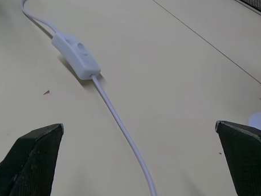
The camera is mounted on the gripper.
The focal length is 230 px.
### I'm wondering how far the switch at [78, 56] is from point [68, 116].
6.1 centimetres

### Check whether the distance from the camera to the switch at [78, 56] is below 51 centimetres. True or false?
true

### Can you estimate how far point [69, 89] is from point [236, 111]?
17.5 centimetres

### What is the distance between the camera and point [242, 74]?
29.0 centimetres

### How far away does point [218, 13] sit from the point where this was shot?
40.0 centimetres

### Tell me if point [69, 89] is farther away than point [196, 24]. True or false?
false

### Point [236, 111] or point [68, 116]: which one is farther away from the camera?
point [236, 111]

